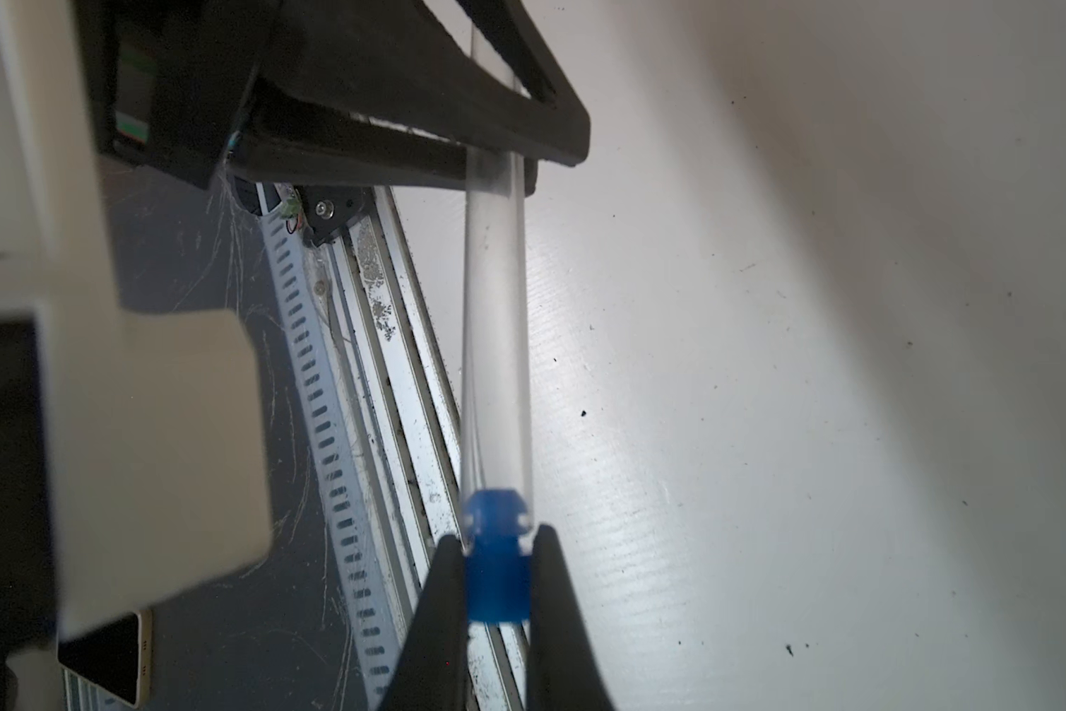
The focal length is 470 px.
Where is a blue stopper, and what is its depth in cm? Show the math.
Location: (498, 557)
Endpoints: (466, 557), (530, 556)
Apparent size = √((530 − 466)² + (557 − 556)²) = 64 px
Real size ≈ 1.2 cm
Depth = focal length × real size ÷ apparent size = 470 × 1.2 ÷ 64 = 8.8 cm
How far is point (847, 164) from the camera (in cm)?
20.8
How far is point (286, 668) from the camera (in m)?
0.355
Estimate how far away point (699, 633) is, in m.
0.226
